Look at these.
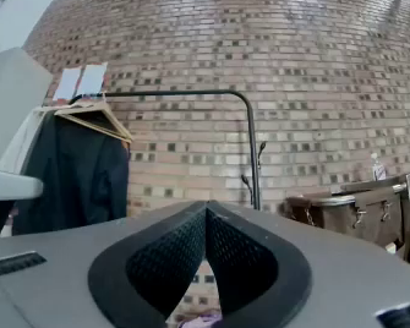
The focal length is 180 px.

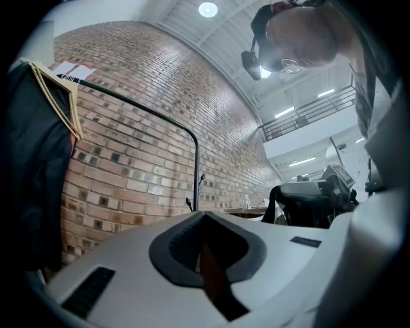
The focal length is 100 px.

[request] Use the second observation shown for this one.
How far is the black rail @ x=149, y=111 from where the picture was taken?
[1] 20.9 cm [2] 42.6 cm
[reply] [2]
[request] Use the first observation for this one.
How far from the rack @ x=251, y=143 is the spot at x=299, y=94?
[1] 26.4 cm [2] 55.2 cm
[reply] [2]
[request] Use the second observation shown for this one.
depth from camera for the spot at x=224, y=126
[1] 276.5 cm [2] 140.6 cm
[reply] [2]
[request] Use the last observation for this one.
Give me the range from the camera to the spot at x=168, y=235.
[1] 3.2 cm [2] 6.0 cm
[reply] [2]
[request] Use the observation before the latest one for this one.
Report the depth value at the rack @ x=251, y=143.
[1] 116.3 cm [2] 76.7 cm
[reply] [2]
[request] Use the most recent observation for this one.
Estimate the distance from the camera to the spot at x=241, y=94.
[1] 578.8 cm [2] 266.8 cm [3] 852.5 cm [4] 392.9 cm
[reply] [4]
